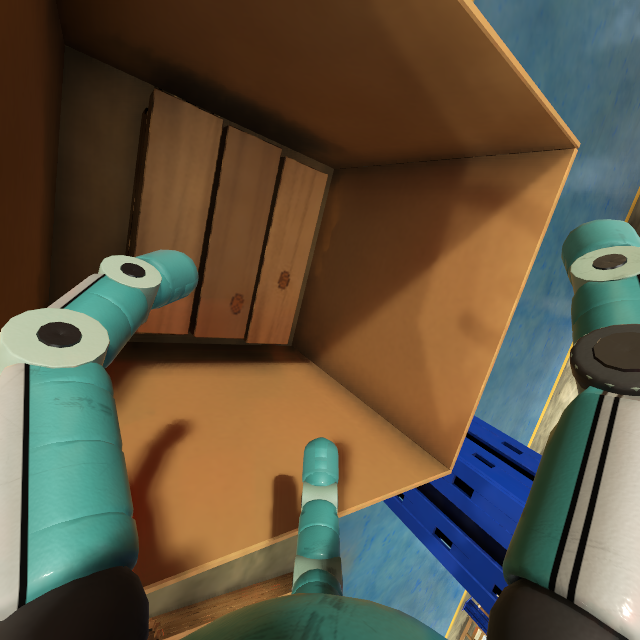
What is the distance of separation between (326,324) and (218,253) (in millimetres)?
193

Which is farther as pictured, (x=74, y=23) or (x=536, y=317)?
(x=536, y=317)

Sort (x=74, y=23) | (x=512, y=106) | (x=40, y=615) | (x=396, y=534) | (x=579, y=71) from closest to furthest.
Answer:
(x=40, y=615)
(x=512, y=106)
(x=74, y=23)
(x=579, y=71)
(x=396, y=534)

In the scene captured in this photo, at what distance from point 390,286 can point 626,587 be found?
35.0 centimetres

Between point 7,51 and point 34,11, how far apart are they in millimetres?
70

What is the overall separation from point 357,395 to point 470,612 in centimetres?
671.5

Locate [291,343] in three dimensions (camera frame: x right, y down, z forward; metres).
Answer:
(-0.049, 0.040, 0.544)

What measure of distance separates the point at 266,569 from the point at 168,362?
2.13m

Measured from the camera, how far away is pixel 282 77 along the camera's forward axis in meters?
0.25

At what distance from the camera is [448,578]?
4.05 meters

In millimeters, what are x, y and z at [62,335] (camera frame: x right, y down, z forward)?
(-53, 3, 65)

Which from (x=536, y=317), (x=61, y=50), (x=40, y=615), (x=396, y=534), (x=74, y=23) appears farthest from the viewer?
(x=536, y=317)

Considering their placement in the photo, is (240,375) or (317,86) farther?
(240,375)

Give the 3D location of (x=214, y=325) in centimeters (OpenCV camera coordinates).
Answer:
(-12.1, 0.6, 36.3)

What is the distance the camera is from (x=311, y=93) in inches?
10.37

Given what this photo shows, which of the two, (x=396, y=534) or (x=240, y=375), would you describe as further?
(x=396, y=534)

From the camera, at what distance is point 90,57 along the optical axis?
0.30 meters

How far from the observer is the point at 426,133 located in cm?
28.3

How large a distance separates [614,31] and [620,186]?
1.46 m

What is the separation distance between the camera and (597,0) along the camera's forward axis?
1.95 m

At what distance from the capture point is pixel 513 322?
2.73 metres

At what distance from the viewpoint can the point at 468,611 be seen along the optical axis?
4.92 metres

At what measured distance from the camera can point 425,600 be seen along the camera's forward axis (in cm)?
381.2
